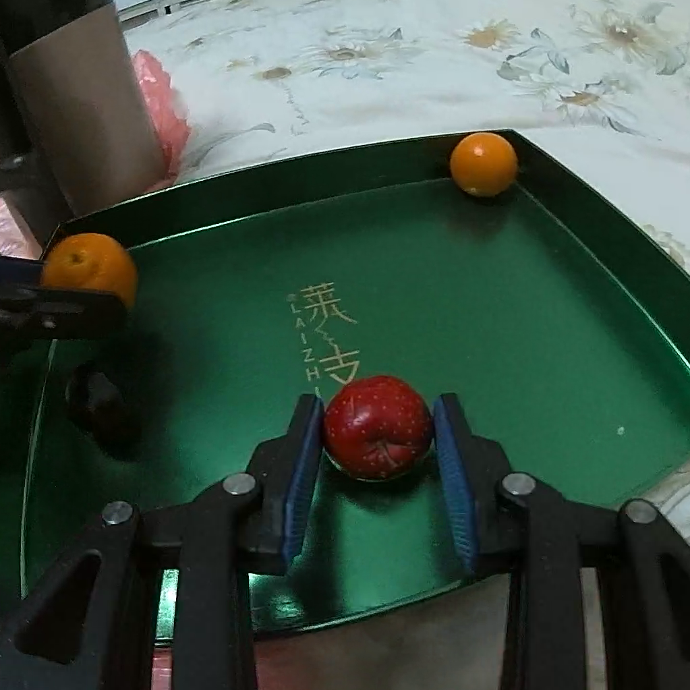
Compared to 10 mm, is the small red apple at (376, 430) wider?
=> Yes
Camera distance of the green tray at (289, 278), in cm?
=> 19.5 cm
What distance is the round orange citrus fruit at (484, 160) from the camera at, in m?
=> 0.221 m
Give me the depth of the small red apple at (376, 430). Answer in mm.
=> 105 mm
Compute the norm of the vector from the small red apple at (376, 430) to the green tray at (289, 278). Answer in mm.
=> 109 mm
